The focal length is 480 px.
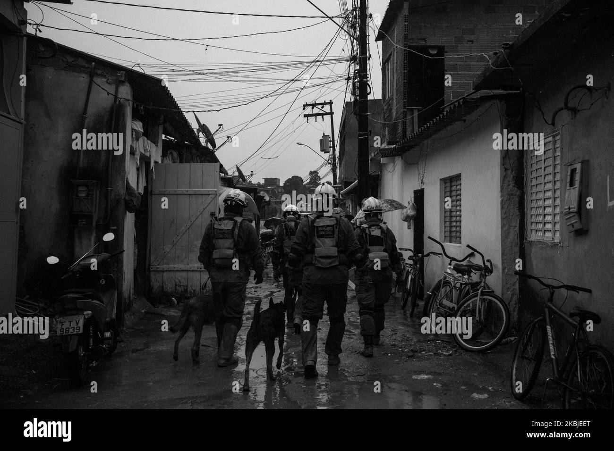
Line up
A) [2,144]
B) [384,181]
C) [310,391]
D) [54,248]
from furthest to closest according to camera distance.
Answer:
[384,181] > [54,248] > [2,144] > [310,391]

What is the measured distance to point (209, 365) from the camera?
5648 mm

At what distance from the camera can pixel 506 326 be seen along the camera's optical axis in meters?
5.78

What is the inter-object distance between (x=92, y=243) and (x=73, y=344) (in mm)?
2832

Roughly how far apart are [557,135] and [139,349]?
6003 mm

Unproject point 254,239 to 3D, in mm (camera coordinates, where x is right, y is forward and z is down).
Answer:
(-641, 5875, 177)

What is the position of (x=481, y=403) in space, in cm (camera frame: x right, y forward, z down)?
(162, 446, 166)

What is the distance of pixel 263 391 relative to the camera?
470 cm

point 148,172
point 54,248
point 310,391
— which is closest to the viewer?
point 310,391

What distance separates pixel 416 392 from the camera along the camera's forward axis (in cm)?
477

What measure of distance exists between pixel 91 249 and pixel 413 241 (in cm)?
764

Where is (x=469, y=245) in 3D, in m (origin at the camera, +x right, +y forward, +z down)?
(2.75, 8.12, 0.33)

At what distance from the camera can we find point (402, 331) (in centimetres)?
769

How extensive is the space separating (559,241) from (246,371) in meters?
3.94

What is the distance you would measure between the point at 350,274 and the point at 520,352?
402cm

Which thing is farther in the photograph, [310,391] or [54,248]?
[54,248]

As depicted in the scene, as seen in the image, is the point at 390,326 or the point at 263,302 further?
the point at 263,302

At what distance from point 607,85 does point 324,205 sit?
3.20m

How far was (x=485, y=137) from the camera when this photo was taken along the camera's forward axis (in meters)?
7.57

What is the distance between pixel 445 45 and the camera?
12703 millimetres

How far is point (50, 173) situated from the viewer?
702 centimetres

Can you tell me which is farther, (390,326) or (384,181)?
(384,181)
